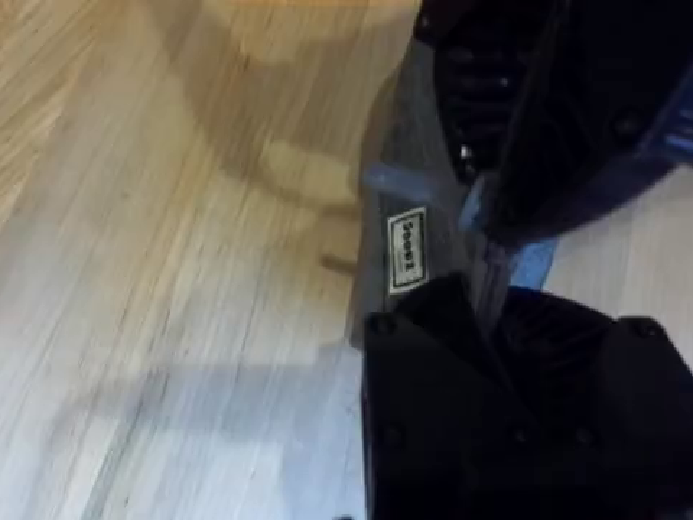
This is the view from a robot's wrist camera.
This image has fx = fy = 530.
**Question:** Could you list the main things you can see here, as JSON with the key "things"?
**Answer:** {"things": ["black gripper fingers", "grey object with a small label", "wooden surface"]}

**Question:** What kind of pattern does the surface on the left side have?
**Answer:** Streaky wood grain

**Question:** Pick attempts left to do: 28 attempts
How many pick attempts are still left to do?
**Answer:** There are 28 attempts left to do.

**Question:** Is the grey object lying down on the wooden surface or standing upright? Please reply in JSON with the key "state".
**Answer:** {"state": "lying down"}

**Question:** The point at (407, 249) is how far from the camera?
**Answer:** About 22.1 centimeters

